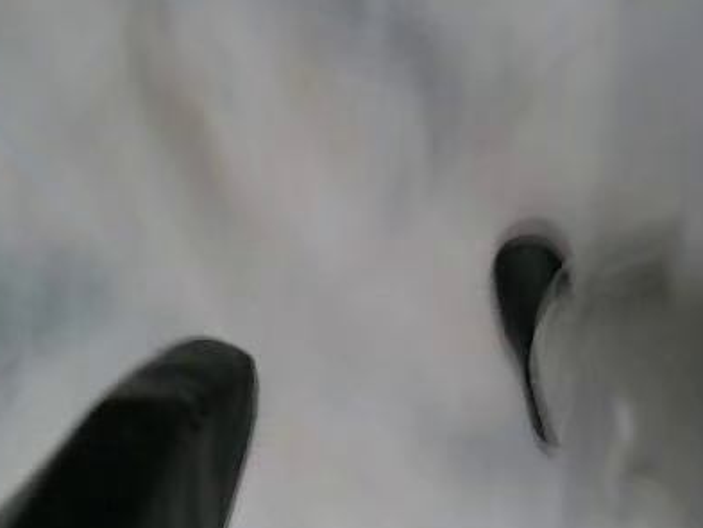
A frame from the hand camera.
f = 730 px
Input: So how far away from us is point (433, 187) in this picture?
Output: ~62.0 cm.
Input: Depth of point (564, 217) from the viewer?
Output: ~60.1 cm.
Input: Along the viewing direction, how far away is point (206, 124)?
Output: ~65.2 cm.
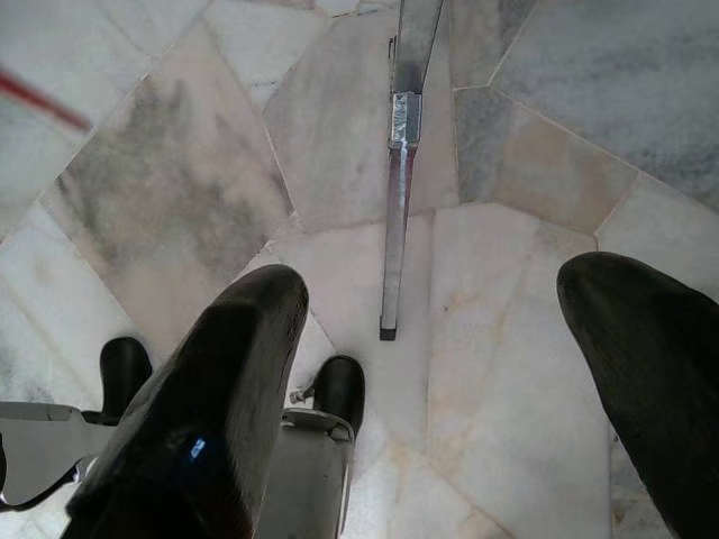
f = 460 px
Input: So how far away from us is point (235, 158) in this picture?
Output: ~66.4 cm.
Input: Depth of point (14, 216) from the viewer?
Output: ~67.4 cm.
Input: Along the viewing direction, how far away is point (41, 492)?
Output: ~41.8 cm.
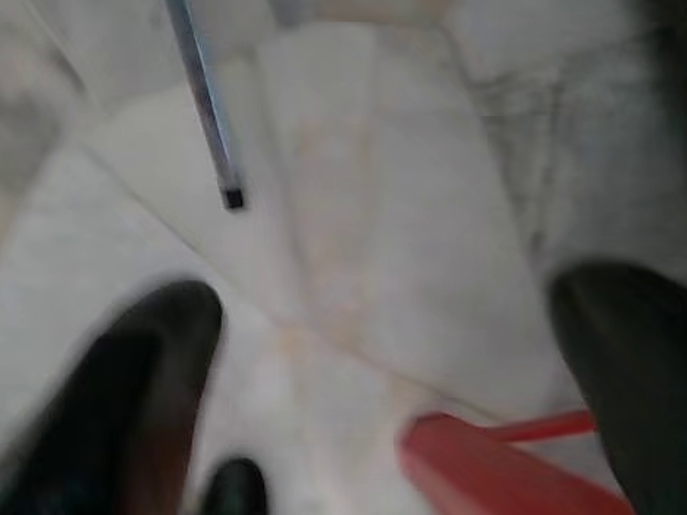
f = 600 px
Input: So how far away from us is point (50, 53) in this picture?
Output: ~68.6 cm.
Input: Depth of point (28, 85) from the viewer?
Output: ~67.9 cm.
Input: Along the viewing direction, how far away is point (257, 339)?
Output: ~65.3 cm.
